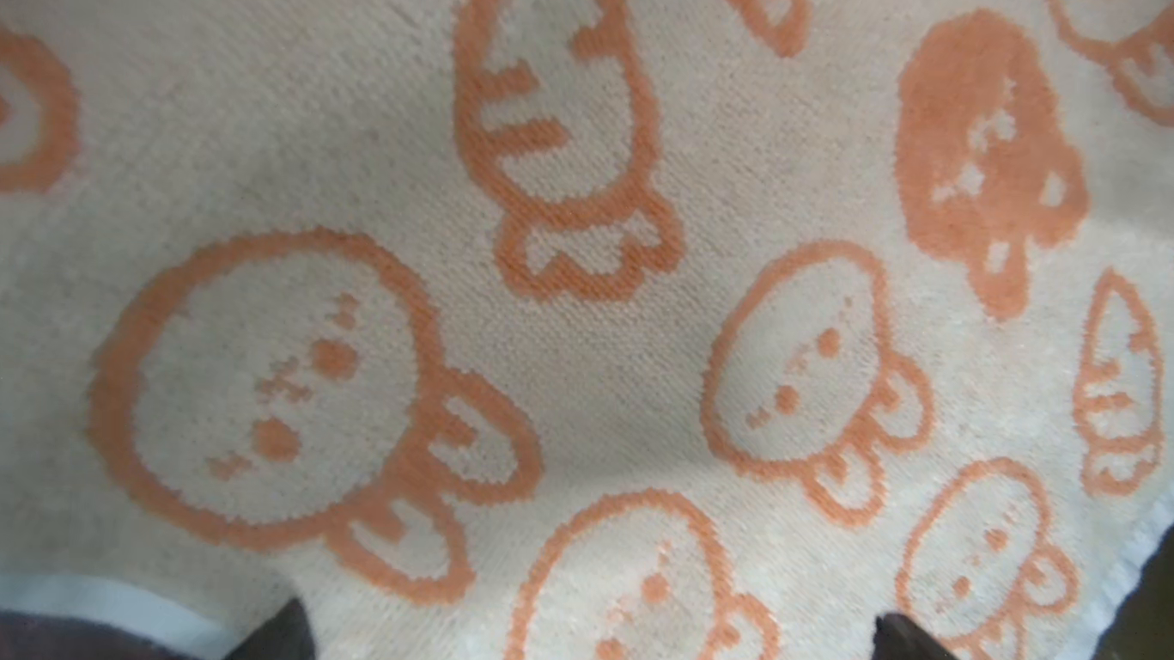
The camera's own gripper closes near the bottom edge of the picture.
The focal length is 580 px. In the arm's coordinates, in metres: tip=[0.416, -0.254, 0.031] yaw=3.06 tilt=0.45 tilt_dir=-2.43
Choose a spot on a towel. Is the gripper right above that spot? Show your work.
Towel: pixel (617, 243)
Spot straight below the gripper: (549, 583)
Gap right in the image ≈ 0.012 m
Gap up in the image ≈ 0.061 m
Image right, in the arm's axes = (cos(yaw), sin(yaw)) = (cos(3.06), sin(3.06)) = (-0.997, 0.082)
Image up, in the arm's axes = (-sin(yaw), cos(yaw)) = (-0.082, -0.997)
Move = gap right × image right + gap up × image up = 0.012 × (-0.997, 0.082) + 0.061 × (-0.082, -0.997) = (-0.017, -0.060) m
New position = tip + move = (0.416, -0.254) + (-0.017, -0.060) = (0.399, -0.314) m
Distance to move = √((-0.017)² + (-0.060)²) = 0.062 m
Lined up (within 0.02 m)? 0.062 ≥ 0.02, so no
